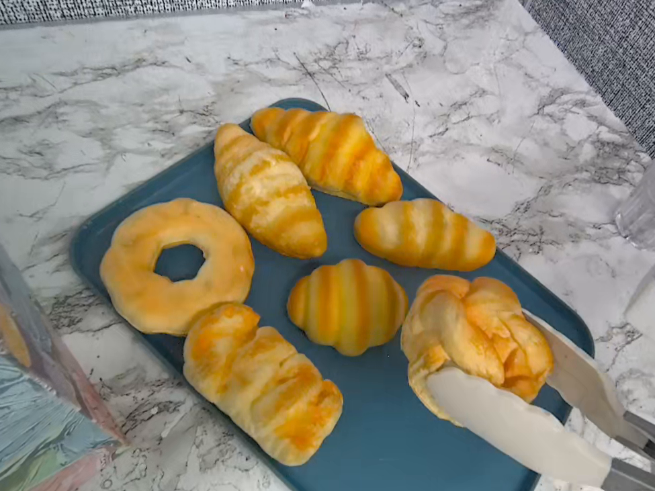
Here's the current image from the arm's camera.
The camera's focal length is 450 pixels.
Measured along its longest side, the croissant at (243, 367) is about 10.9 cm.
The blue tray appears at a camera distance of 32.1 cm.
